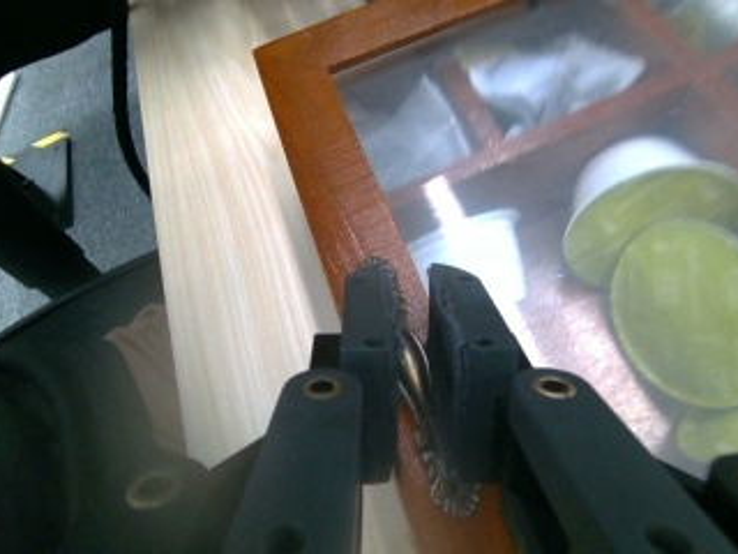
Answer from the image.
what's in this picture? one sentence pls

A dark two-fingered gripper is over an ornate metal handle on a reddish-brown wooden box with a clear lid, with green-lidded capsules and some packets inside.

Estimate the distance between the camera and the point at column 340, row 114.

17.6 centimeters

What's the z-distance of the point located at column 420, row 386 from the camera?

10.4 centimeters

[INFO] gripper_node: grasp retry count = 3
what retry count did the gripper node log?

It logged a grasp retry count of 3.

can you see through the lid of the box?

Yes, the lid has a clear panel.

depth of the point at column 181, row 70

31.1 centimeters

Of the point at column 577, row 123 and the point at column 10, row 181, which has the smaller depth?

the point at column 577, row 123

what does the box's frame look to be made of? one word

Wood

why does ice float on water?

Ice is less dense than liquid water, so it floats.

